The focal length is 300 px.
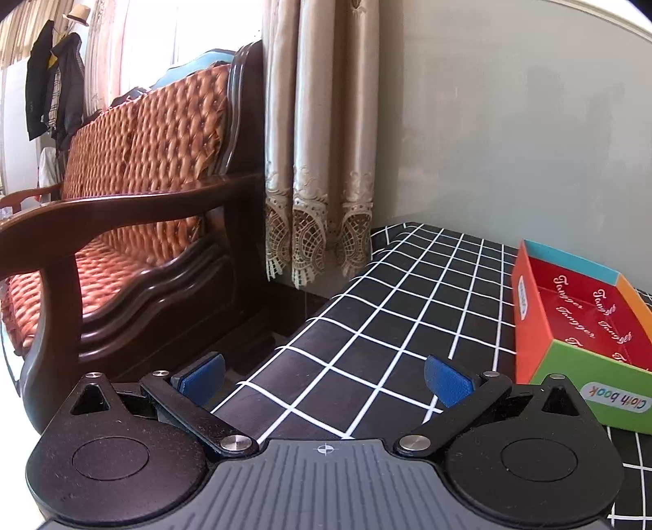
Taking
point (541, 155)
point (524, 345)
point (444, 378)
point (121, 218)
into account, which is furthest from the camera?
point (541, 155)

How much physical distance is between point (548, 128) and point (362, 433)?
23.01 inches

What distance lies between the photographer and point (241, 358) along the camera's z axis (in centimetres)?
71.6

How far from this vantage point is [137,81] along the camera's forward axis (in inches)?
41.30

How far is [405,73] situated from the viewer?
19.41 inches

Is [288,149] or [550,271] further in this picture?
[288,149]

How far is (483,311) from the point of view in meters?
0.287

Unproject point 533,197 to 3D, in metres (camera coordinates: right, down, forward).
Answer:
(0.393, -0.158, 0.461)

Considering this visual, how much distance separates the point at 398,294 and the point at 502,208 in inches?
14.29

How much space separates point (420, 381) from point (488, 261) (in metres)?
0.291

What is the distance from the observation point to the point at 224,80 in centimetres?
54.6

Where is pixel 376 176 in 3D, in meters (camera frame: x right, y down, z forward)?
(0.110, -0.224, 0.615)

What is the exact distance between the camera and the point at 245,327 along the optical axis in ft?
2.351

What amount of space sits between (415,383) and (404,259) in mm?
219

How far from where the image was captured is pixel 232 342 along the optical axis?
2.241 ft

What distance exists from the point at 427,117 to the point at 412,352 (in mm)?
488

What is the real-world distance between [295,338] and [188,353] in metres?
0.429

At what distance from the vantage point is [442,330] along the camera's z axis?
259 millimetres

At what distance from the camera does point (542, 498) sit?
0.034 m

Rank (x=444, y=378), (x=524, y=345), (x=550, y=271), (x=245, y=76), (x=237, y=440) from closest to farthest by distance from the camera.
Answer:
(x=237, y=440), (x=444, y=378), (x=524, y=345), (x=550, y=271), (x=245, y=76)

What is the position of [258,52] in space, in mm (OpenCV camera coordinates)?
(-142, -491, 507)

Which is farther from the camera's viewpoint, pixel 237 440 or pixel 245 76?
pixel 245 76

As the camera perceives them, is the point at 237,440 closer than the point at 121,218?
Yes
